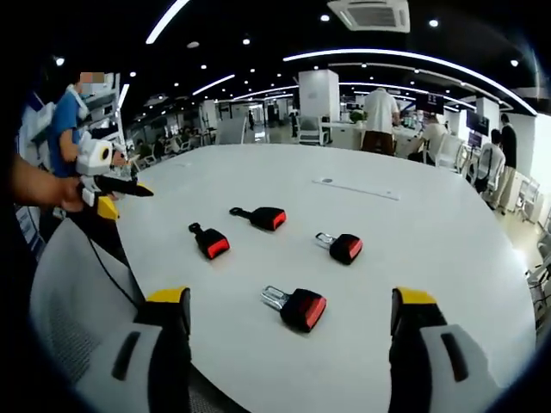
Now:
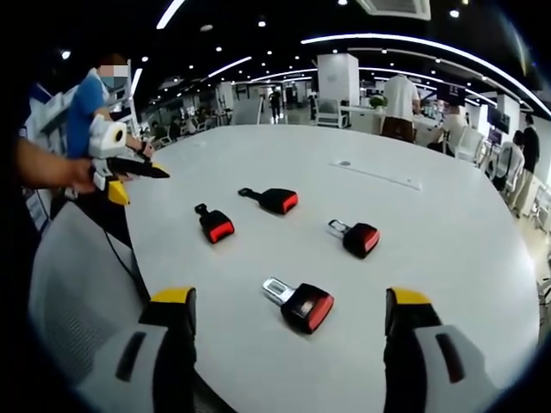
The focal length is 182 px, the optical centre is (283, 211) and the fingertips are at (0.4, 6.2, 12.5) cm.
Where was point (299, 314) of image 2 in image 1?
[296, 315]
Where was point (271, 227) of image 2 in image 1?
[263, 242]
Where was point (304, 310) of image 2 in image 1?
[300, 311]
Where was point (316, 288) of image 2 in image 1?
[309, 292]
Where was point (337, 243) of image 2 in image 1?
[324, 253]
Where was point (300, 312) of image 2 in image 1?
[296, 314]
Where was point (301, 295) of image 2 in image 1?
[297, 299]
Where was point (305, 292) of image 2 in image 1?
[300, 296]
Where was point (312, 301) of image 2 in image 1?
[307, 303]
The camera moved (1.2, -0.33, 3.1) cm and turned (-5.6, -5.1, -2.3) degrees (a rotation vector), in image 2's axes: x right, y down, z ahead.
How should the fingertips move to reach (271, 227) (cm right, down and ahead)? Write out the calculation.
Match in image 1: (263, 242)
Lens distortion: small
Corrected for the turn = (263, 242) rotated by (5.6, 5.1, 2.3) degrees = (279, 223)
Parallax in x = 279 − 271 = 8 px, too small to triangulate
Depth by eye ≈ 33.0 cm
Right of the camera = (x − centre x) × depth ÷ focal length = (271 − 283) × 33.0 ÷ 182 = -2.2 cm
Down from the camera = (y − centre y) × depth ÷ focal length = (227 − 211) × 33.0 ÷ 182 = 2.9 cm
Offset = (right, down, depth) − fingertips = (-2.2, 2.9, 33.0) − (0.4, 6.2, 12.5) = (-2.6, -3.3, 20.5) cm
Would closing now pinch that exact spot? no
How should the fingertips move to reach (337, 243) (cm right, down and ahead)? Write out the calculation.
Match in image 1: (324, 253)
Lens distortion: small
Corrected for the turn = (324, 253) rotated by (5.6, 5.1, 2.3) degrees = (339, 237)
Parallax in y = 237 − 243 = -6 px, too small to triangulate
Depth by eye ≈ 28.2 cm
Right of the camera ≈ 8.8 cm
Down from the camera ≈ 5.3 cm
Offset = (right, down, depth) − fingertips = (8.8, 5.3, 28.2) − (0.4, 6.2, 12.5) = (8.4, -0.9, 15.7) cm
Would closing now pinch that exact spot? no
